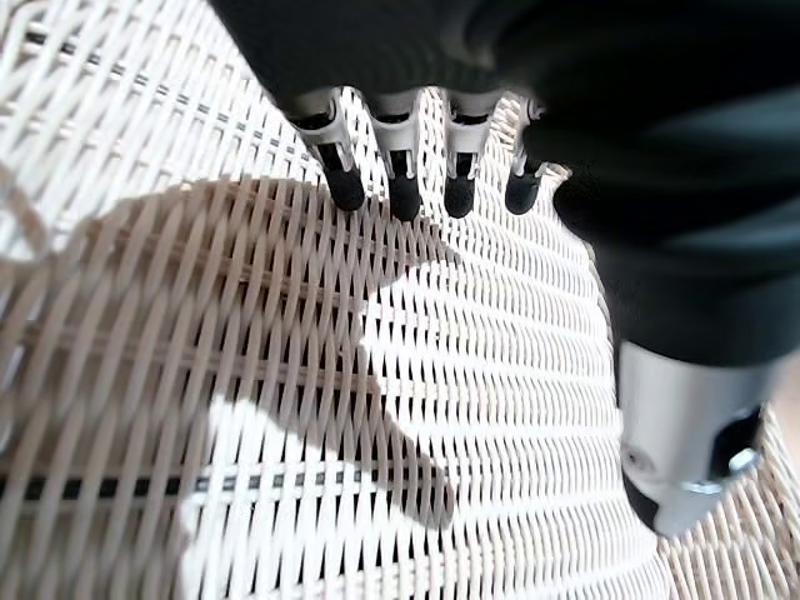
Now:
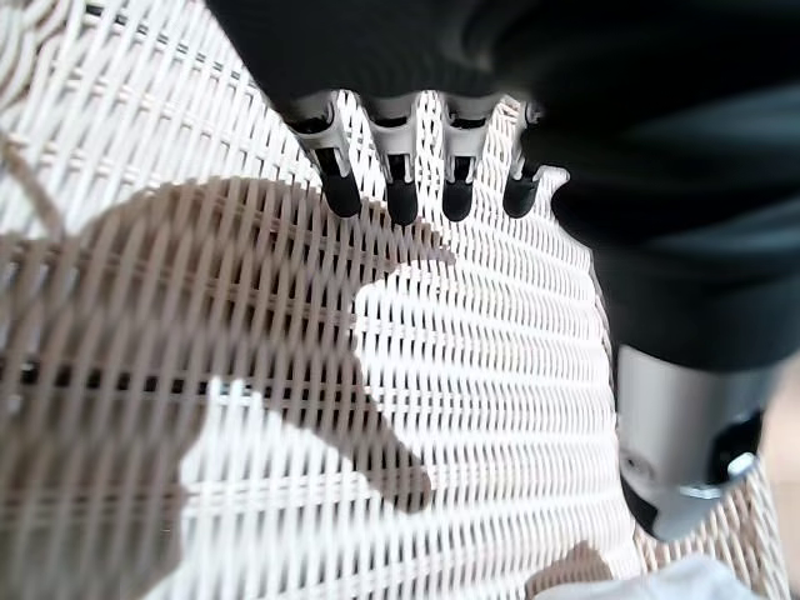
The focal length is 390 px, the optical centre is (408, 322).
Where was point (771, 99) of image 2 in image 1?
on the gripper
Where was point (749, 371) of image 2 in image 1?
on the gripper
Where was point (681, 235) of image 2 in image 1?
on the gripper
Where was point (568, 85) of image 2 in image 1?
on the gripper
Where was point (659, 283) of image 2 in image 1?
on the gripper
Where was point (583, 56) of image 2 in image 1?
on the gripper
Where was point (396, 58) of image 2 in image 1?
on the gripper
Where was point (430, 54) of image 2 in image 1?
on the gripper
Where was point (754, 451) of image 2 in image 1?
on the gripper
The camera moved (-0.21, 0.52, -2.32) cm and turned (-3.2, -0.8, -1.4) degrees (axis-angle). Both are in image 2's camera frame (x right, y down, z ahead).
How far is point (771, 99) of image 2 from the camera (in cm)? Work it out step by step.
In image 1: it moves with the camera, so can't triangulate
Depth by eye: about 4.0 cm
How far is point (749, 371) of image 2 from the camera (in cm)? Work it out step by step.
In image 1: it moves with the camera, so can't triangulate
Depth by eye: about 5.5 cm
